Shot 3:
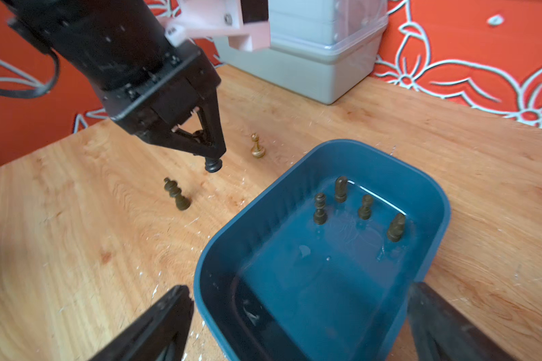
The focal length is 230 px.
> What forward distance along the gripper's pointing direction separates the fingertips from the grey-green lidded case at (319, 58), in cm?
40.2 cm.
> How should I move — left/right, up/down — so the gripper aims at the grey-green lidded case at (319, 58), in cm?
3.3 cm to the right / 6.5 cm up.
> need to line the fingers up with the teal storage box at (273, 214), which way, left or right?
Left.
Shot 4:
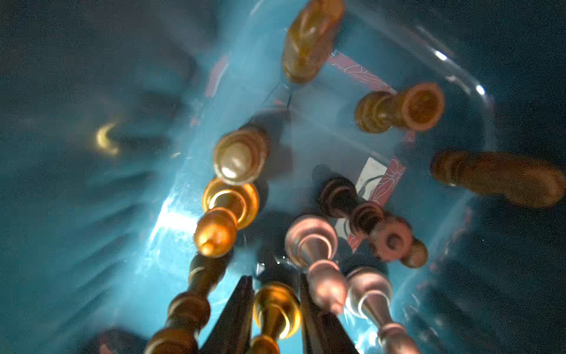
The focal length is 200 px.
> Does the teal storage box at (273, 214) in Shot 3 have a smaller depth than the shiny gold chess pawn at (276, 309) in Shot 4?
No.
